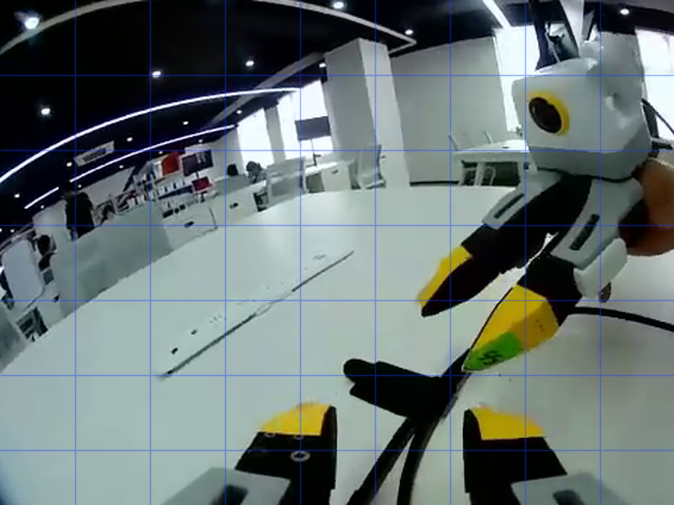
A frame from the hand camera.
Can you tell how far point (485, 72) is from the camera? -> 358.4 centimetres
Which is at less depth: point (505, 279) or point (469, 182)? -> point (505, 279)
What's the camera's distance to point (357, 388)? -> 17.7 centimetres
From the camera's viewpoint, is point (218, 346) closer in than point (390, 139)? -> yes
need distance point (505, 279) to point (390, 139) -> 441.2 centimetres
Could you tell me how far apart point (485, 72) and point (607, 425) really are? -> 505.4 centimetres
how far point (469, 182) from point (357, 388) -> 234.4 centimetres
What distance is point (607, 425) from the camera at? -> 8.4 centimetres
